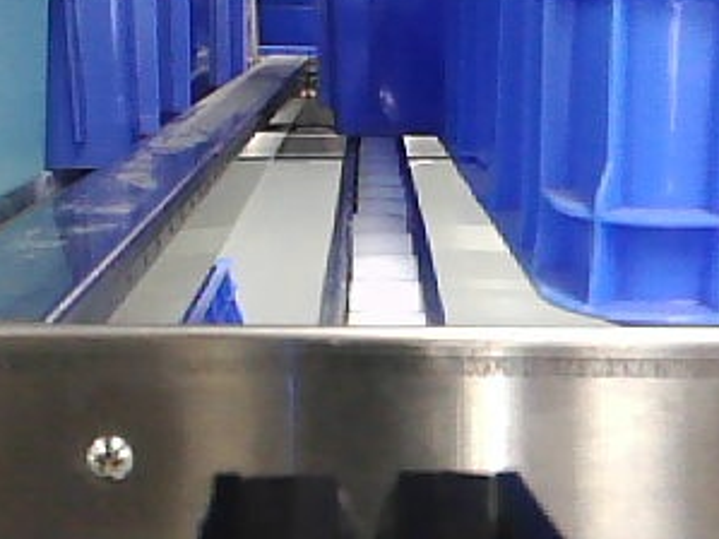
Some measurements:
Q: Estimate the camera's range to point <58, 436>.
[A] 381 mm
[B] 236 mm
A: [B] 236 mm
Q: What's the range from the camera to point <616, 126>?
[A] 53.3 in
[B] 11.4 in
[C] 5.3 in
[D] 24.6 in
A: [B] 11.4 in
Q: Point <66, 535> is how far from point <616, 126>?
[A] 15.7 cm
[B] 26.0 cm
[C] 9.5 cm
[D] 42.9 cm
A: [A] 15.7 cm
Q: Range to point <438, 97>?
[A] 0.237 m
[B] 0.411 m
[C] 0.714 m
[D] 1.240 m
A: [C] 0.714 m
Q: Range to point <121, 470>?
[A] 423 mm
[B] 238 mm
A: [B] 238 mm
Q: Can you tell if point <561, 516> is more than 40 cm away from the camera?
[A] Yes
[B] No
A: [B] No
